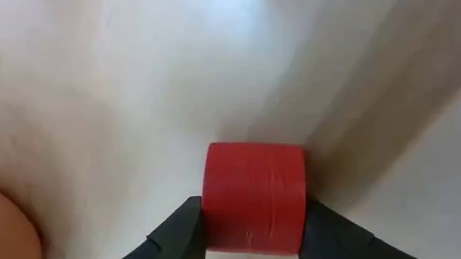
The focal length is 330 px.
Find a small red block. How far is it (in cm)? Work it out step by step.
Position in the image: (256, 196)
Edges: (252, 253), (256, 143)
Size in the image = sqrt((256 - 252)^2 + (253 - 143)^2) = 110 px
Actual size: about 3.1 cm
Distance from the camera = focal length * actual size / size in the image = 330 * 3.1 / 110 = 9.3 cm
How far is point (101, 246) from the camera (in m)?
0.14
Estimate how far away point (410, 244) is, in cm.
10.7
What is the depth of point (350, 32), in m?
0.08
